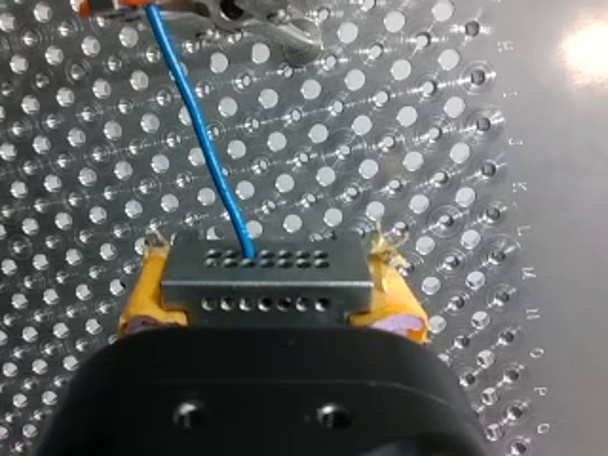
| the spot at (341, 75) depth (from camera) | 0.260 meters |
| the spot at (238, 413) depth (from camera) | 0.074 meters |
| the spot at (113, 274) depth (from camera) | 0.298 meters |
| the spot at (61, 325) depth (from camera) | 0.311 meters |
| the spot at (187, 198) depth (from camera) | 0.283 meters |
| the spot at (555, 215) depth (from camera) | 0.263 meters |
